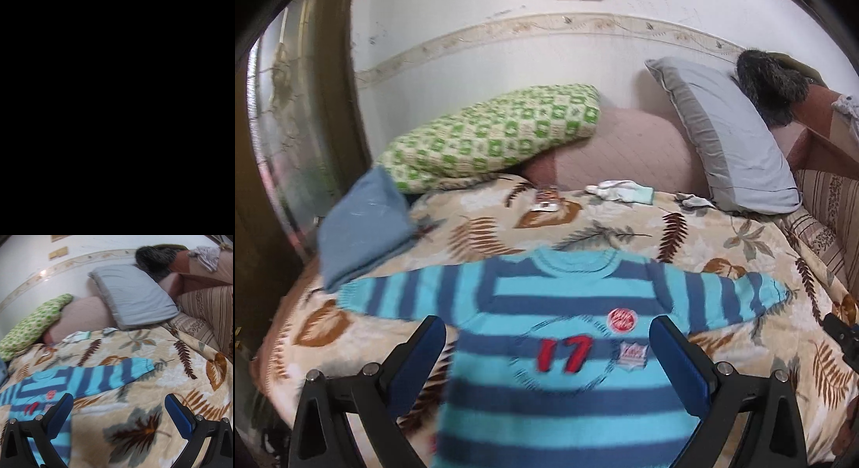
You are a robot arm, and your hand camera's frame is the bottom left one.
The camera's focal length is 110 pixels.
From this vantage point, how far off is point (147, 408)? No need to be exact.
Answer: ~9 inches
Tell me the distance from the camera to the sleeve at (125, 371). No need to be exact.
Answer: ~14 inches
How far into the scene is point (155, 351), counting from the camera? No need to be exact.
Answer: ~17 inches
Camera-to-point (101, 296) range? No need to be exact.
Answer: ~24 inches
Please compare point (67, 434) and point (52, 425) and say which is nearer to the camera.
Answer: point (52, 425)
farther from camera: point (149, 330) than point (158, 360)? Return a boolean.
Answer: true
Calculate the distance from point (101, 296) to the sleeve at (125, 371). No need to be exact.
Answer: ~20 inches
